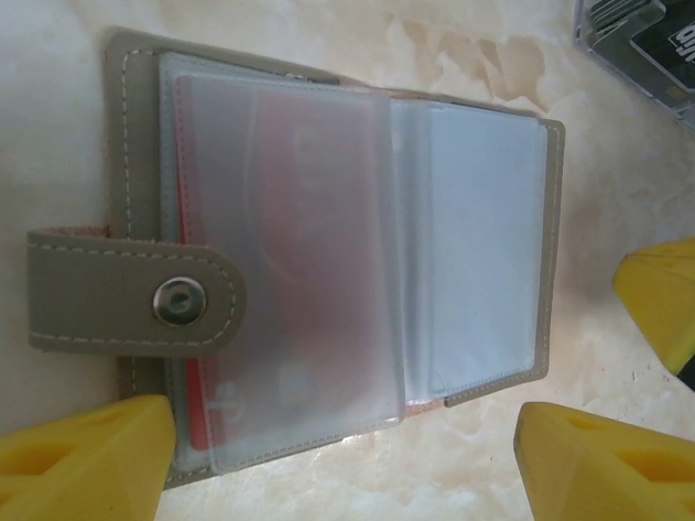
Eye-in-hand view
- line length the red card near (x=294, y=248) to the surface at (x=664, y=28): 19.0 centimeters
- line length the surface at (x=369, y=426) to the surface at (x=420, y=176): 7.6 centimeters
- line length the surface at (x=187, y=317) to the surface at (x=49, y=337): 2.5 centimeters
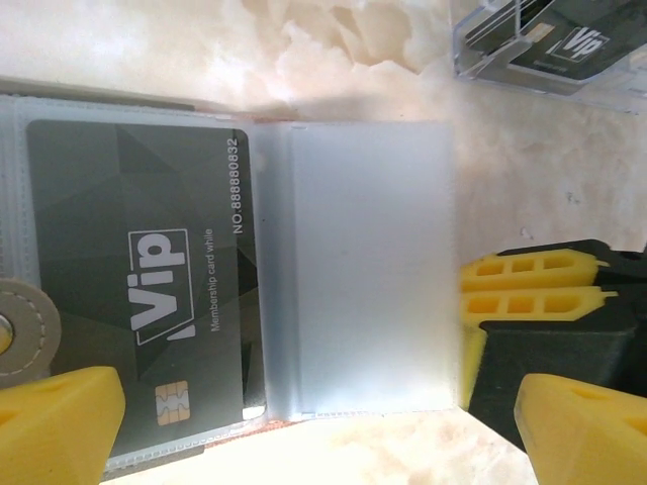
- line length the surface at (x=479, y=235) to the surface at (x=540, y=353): 8.7 centimeters
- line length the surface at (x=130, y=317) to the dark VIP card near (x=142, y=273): 1.2 centimeters
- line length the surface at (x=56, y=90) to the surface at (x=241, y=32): 5.8 centimeters
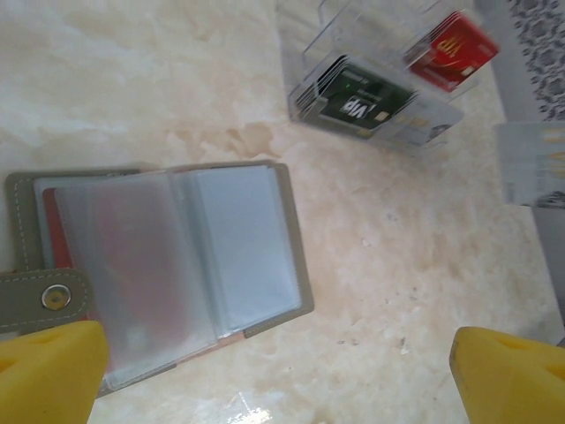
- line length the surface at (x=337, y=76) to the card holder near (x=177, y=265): 17.1 centimeters
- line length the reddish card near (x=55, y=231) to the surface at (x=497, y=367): 16.7 centimeters
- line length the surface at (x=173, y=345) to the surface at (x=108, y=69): 15.2 centimeters
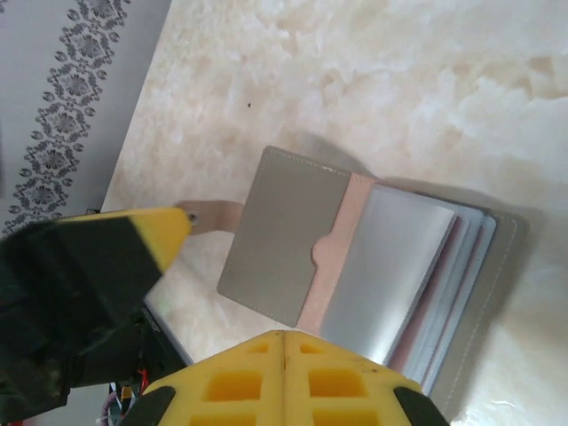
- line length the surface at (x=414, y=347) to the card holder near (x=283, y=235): 9.6 centimeters
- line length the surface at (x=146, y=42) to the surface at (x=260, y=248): 48.5 centimeters
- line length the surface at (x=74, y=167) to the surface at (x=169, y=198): 26.2 centimeters
